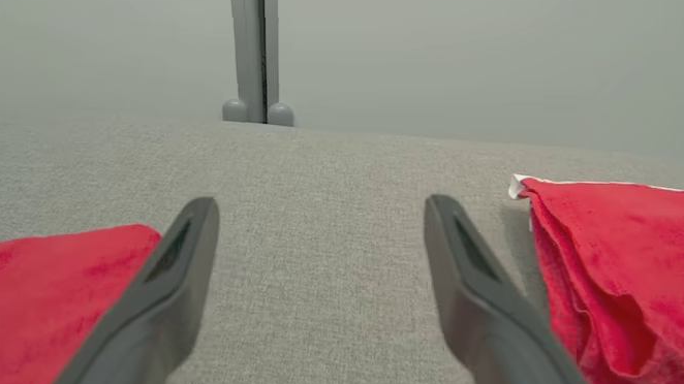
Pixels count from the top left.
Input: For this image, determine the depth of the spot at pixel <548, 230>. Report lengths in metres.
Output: Approximately 0.27 m.
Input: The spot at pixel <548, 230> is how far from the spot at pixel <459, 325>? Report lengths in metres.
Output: Approximately 0.20 m.
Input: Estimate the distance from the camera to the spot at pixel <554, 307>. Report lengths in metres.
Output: Approximately 0.24 m.
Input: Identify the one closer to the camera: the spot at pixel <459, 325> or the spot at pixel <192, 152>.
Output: The spot at pixel <459, 325>.
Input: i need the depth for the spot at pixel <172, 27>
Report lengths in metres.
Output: Approximately 0.74 m.
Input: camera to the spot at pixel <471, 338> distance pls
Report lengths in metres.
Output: Approximately 0.08 m.
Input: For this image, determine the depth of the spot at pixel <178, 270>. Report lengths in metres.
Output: Approximately 0.09 m.
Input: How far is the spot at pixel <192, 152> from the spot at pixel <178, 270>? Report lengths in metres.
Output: Approximately 0.33 m.
